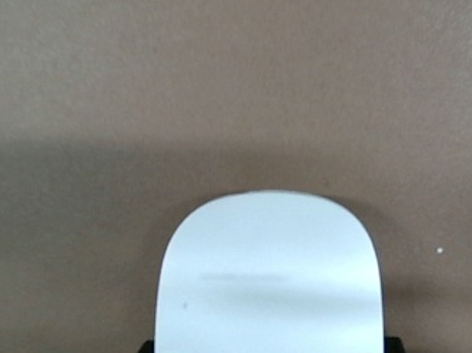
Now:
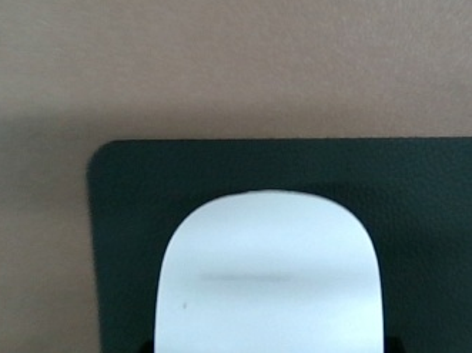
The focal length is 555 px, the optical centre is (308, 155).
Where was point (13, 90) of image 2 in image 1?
out of view
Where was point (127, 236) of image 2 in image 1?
out of view
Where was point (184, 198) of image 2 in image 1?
out of view
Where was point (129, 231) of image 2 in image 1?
out of view
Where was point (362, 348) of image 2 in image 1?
moved
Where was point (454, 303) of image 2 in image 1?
out of view
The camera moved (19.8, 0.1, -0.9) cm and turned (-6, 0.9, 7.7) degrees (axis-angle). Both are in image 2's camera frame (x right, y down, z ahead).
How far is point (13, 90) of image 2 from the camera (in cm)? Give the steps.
Same point in image 1: out of view, so can't triangulate
Depth by eye ≈ 16.5 cm
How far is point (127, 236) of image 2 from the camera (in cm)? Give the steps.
Same point in image 1: out of view, so can't triangulate
Depth by eye ≈ 17.3 cm
